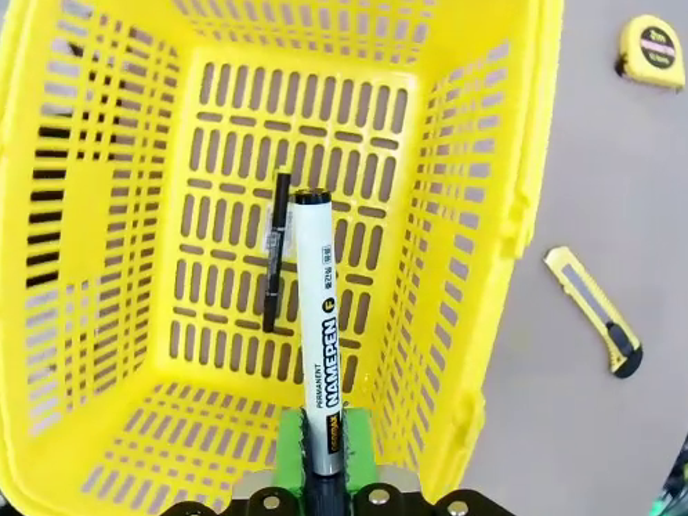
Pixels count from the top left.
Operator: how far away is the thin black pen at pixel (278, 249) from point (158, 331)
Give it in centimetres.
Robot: 13.0 cm
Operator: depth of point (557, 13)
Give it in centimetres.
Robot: 18.2 cm
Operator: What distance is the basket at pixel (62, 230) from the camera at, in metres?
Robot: 0.262 m
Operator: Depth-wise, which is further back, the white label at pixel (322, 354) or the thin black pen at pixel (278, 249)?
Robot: the thin black pen
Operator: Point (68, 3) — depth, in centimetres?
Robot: 21.6 cm
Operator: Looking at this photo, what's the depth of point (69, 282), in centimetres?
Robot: 27.7 cm
